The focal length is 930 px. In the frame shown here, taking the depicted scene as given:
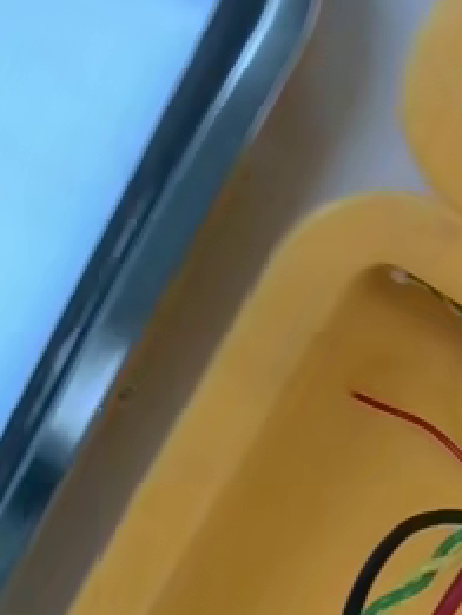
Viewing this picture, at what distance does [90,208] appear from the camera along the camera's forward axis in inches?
10.55

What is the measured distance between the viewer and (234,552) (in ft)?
0.91

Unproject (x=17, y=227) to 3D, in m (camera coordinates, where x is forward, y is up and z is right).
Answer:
(0.273, 0.021, -0.058)

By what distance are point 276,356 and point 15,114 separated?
0.11 metres

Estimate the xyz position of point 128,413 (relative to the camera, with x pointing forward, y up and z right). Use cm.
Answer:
(27.9, -3.2, -3.0)

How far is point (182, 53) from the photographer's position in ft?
0.84

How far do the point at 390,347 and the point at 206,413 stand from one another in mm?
75

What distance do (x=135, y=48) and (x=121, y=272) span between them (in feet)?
0.19

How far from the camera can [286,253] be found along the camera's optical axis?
0.20 metres

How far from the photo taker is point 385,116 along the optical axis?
0.25 m

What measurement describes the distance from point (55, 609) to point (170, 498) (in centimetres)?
11.0

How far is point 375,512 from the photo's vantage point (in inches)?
10.49

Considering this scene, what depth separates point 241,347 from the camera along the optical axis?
0.20 metres

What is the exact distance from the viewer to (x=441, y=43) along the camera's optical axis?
0.18 meters

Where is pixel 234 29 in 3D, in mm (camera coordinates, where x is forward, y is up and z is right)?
(250, 68, 2)

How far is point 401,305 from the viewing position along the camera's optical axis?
0.843 ft

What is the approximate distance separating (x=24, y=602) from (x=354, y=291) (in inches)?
6.52

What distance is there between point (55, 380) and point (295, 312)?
0.10 m
